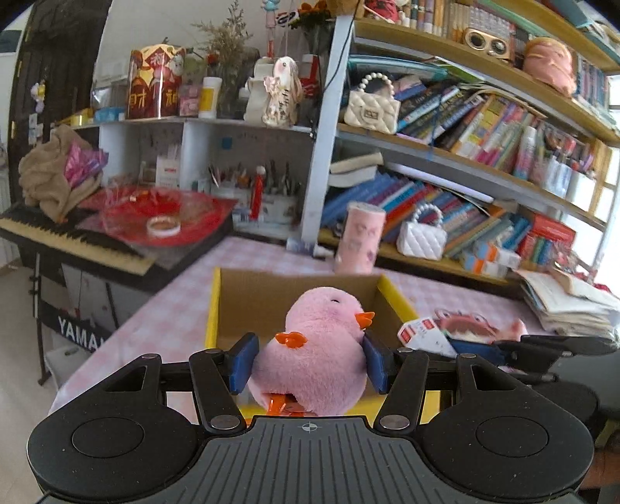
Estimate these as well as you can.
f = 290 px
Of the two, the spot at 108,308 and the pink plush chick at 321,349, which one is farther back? the spot at 108,308
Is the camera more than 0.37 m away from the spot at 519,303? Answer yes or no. yes
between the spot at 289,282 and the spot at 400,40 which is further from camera the spot at 400,40
